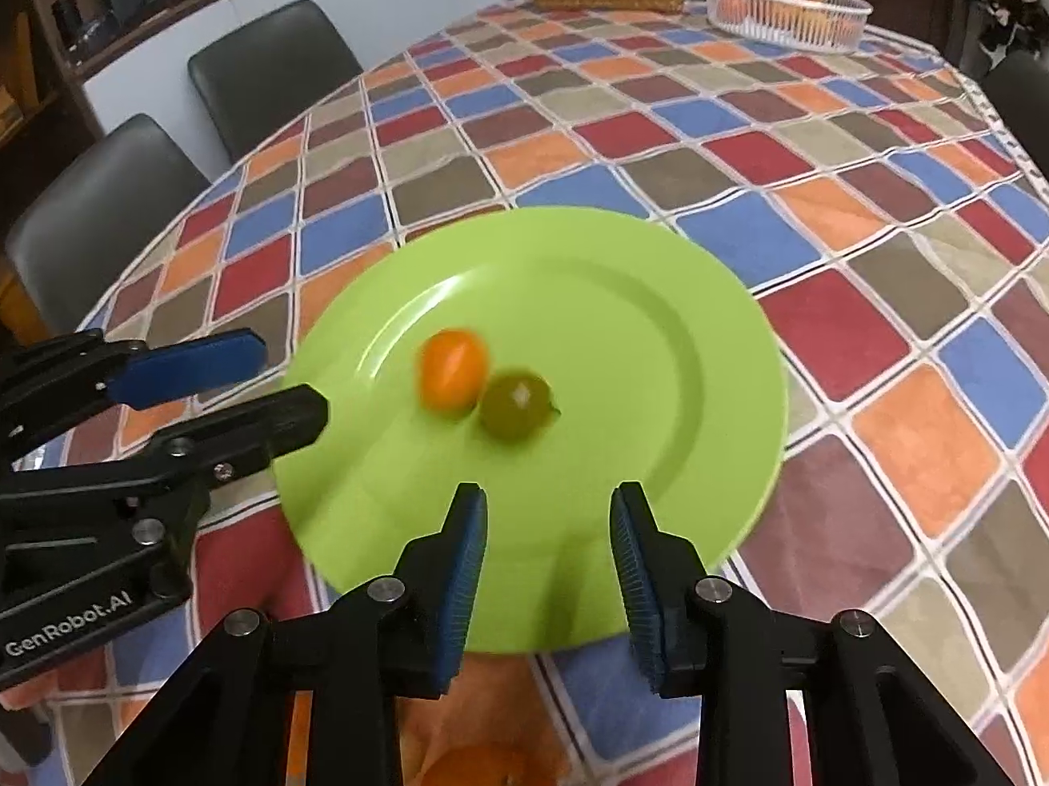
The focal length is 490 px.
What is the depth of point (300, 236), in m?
0.329
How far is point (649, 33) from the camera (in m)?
0.546
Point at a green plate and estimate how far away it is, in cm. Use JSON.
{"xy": [670, 325], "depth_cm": 21.7}
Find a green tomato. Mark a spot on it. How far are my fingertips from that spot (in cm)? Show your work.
Where the fingertips would meet: pixel (552, 499), depth ≈ 12.9 cm
Green tomato: pixel (515, 405), depth ≈ 18.2 cm
Ahead = object depth - fingertip depth = 18.2 - 12.9 = 5.3 cm
Right of the fingertips ≈ -1.3 cm
Down from the fingertips ≈ -2.1 cm
Total distance = √(ahead² + right² + down²) = √(5.3² + (-1.3)² + (-2.1)²) = 5.8 cm
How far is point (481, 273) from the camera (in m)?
0.254
